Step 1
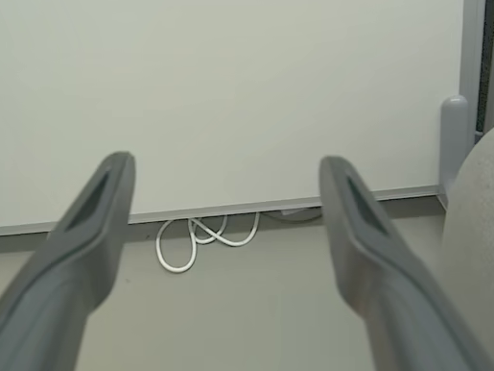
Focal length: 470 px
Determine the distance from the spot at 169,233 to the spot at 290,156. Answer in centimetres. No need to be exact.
My estimate is 31 cm.
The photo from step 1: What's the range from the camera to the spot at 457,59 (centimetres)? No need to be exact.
Around 68 cm.
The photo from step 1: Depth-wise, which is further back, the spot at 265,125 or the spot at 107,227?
The spot at 265,125, it's more distant.
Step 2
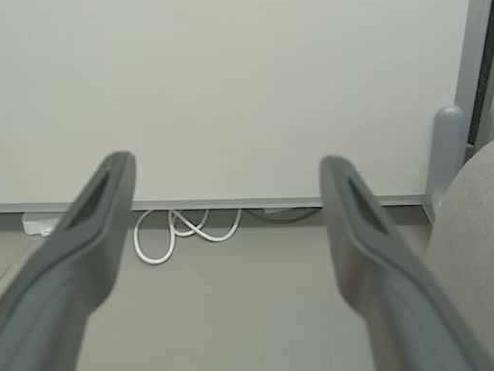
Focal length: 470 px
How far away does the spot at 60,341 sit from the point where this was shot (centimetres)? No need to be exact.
About 7 cm.
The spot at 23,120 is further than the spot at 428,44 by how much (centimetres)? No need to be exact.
Depth difference is 11 cm.
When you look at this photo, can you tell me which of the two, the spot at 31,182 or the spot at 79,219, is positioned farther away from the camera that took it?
It's the spot at 31,182.
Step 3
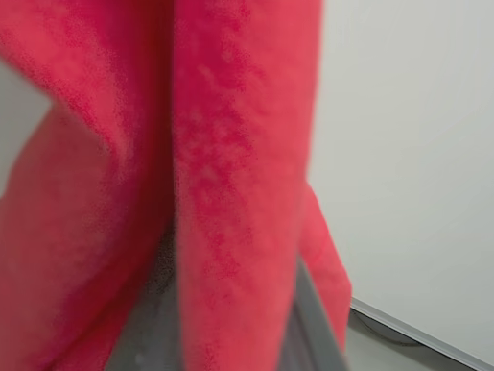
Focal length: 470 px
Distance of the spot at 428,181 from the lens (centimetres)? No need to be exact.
The spot at 428,181 sits about 58 cm away.
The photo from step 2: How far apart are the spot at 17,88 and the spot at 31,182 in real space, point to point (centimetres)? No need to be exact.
About 18 cm.
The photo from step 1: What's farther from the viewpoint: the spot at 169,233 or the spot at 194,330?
That's the spot at 169,233.
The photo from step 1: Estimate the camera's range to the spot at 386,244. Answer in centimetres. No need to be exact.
The camera is 8 cm from the spot at 386,244.
